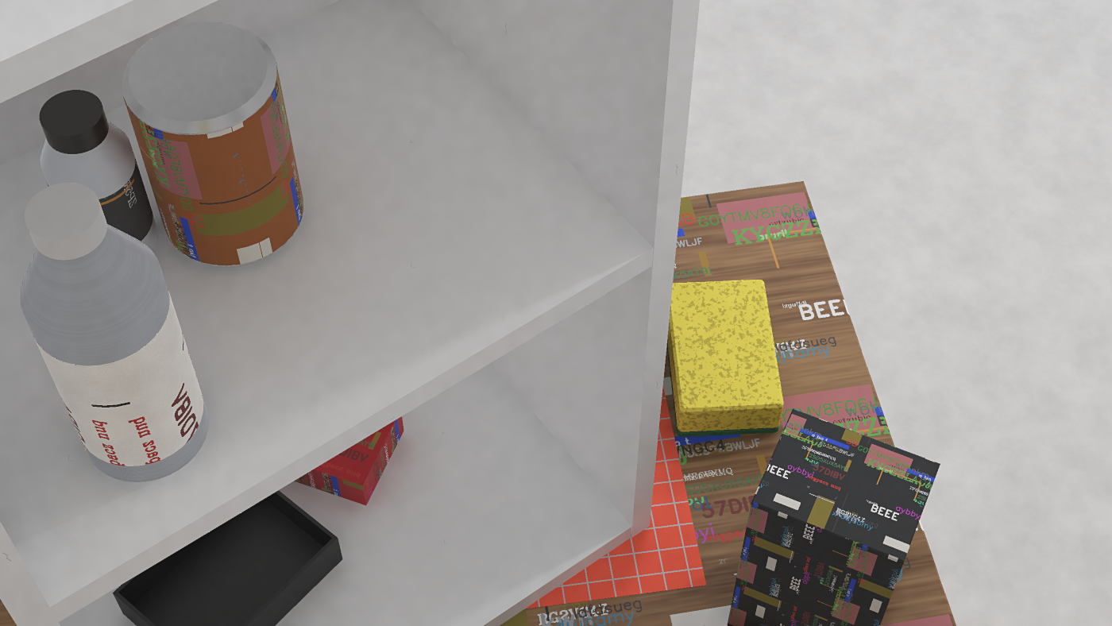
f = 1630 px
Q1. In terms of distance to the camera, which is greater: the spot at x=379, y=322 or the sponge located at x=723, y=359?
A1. sponge located at x=723, y=359

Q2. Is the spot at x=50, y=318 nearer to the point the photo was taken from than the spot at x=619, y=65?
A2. yes

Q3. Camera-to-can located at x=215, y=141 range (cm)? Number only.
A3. 76.7

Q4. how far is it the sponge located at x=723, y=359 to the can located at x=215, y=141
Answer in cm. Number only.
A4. 49.4

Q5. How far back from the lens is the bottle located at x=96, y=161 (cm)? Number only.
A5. 78.7

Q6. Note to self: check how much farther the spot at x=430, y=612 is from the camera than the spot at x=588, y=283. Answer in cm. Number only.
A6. 22.5

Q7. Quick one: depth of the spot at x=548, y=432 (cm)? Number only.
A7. 114.7

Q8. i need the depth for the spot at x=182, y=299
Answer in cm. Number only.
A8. 83.6

